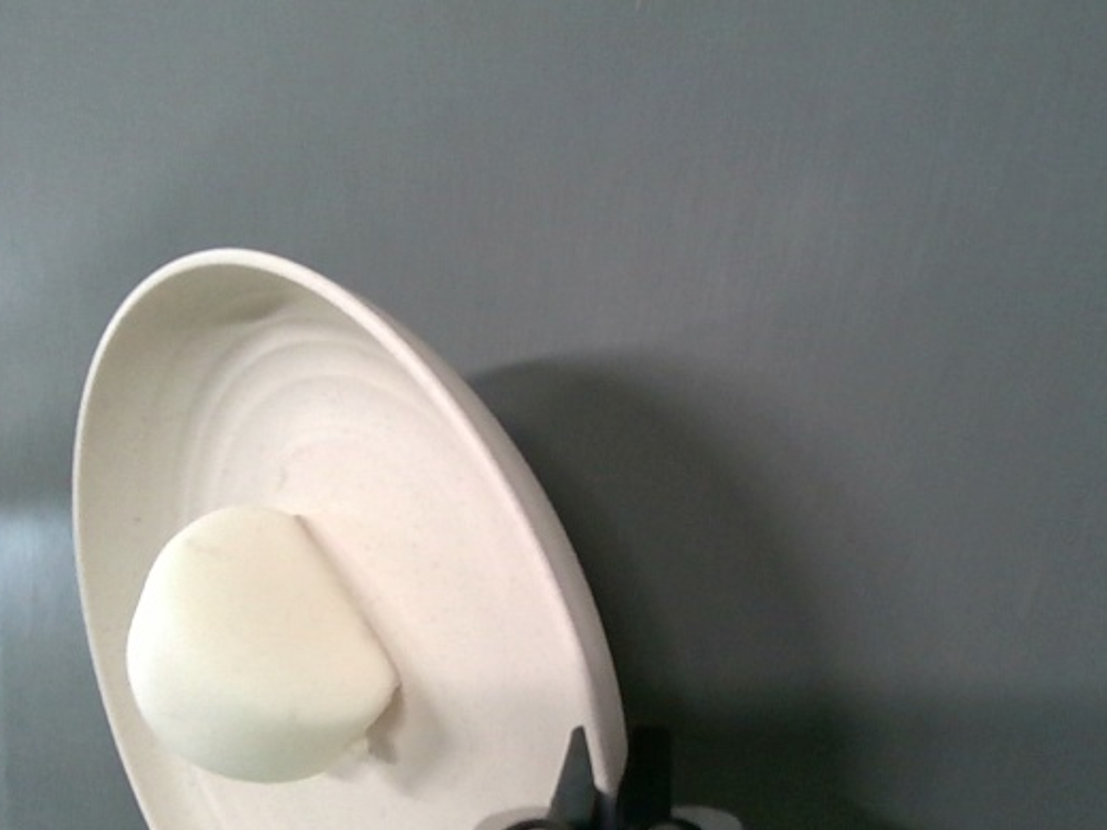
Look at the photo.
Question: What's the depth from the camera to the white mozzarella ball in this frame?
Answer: 178 mm

